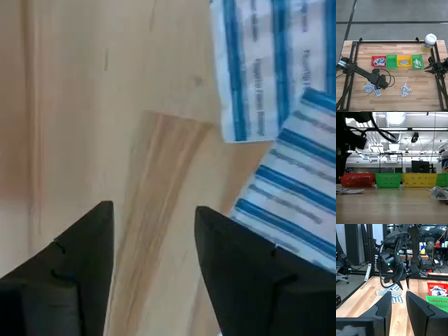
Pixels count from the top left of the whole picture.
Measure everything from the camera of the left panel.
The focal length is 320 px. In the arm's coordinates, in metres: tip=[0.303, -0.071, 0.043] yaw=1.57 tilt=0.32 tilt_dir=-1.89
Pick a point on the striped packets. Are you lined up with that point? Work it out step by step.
Striped packets: at (328, 180)
Where the gripper would land: (172, 187)
Offset right in the picture ≈ 0.060 m
Offset up in the picture ≈ 0.010 m
Picture right, in the arm's axes = (cos(yaw), sin(yaw)) = (cos(1.57), sin(1.57)) = (0.001, 1.000)
Picture up, in the arm's axes = (-sin(yaw), cos(yaw)) = (-1.000, 0.001)
Move = offset right * picture right + offset up * picture up = 0.060 * (0.001, 1.000) + 0.010 * (-1.000, 0.001) = (-0.010, 0.060) m
Goal = tip + move = (0.303, -0.071) + (-0.010, 0.060) = (0.293, -0.011) m
Distance to move = sqrt((-0.010)^2 + 0.060^2) = 0.061 m
Lined up (within 0.02 m)? 0.061 >= 0.02, so no
